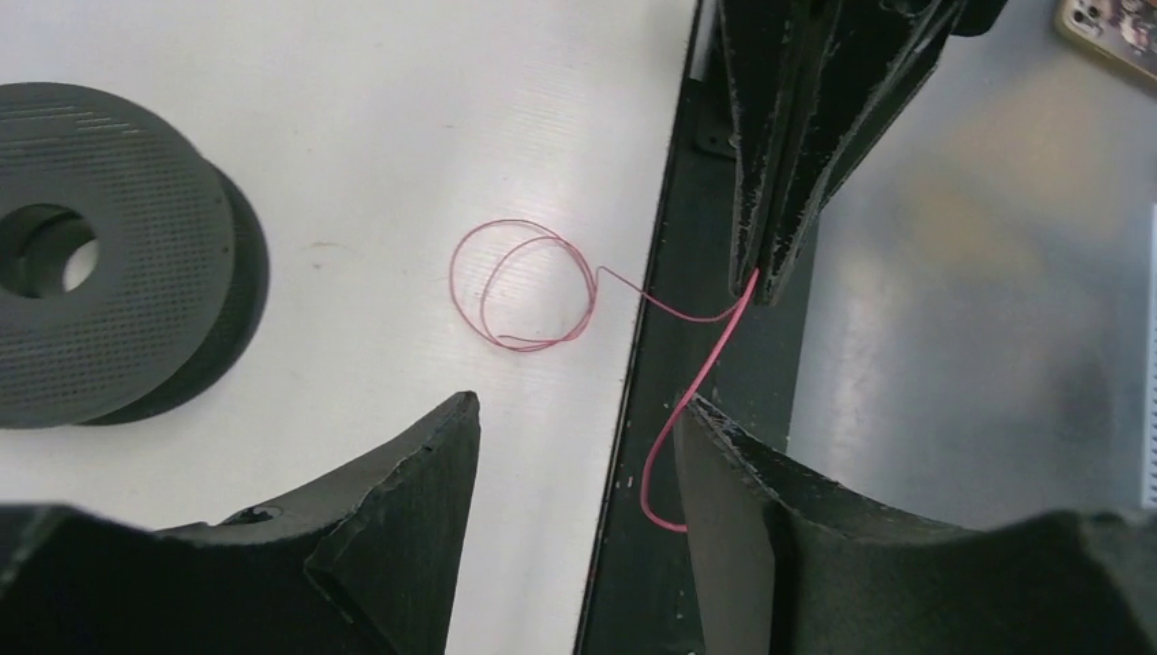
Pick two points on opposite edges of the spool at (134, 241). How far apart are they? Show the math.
Actual span ≈ 19.4 cm
Edges: (134, 104), (134, 420)
Span in the image = 420 - 104 = 316 px
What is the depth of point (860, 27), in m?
0.111
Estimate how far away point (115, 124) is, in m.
0.344
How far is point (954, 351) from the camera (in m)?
0.501
